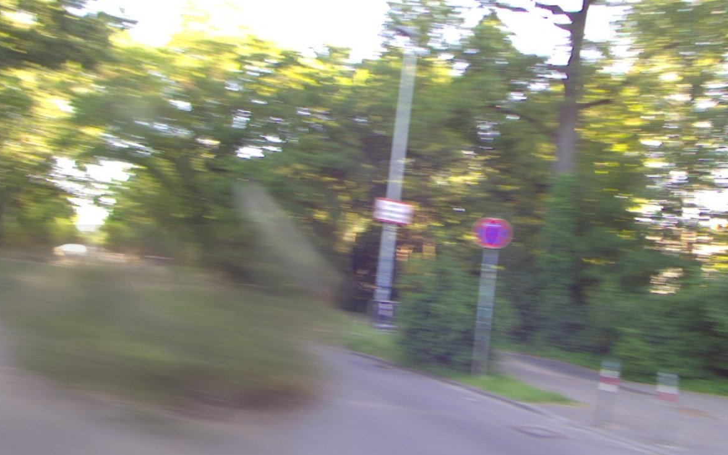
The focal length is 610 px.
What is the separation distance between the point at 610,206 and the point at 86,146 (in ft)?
106

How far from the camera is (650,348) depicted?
15604 millimetres

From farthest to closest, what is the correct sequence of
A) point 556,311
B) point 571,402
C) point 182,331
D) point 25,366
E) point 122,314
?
1. point 556,311
2. point 122,314
3. point 182,331
4. point 571,402
5. point 25,366

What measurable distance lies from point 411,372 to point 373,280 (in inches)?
886

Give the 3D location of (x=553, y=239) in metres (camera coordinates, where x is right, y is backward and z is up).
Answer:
(6.25, -19.75, -0.37)

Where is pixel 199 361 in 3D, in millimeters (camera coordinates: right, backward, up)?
(-2851, -10667, -2248)

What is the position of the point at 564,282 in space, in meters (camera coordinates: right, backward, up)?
(6.51, -19.34, -1.71)

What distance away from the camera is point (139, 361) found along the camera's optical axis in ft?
32.1

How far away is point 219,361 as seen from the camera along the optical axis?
10992 millimetres

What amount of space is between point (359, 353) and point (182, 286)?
31.7m

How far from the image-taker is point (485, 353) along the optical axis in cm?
1261

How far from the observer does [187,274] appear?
130ft

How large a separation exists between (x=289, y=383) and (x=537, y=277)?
1297 centimetres

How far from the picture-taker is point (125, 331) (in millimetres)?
13777

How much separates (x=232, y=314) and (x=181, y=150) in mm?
23449

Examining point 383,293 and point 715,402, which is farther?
point 383,293

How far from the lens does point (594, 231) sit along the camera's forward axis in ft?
67.4

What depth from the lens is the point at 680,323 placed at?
15.6m

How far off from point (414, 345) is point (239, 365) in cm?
392

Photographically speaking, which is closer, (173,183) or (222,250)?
(222,250)

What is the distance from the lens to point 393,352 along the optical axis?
15224 millimetres

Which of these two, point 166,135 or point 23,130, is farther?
point 23,130

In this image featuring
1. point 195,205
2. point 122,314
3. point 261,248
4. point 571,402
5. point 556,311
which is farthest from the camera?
point 195,205
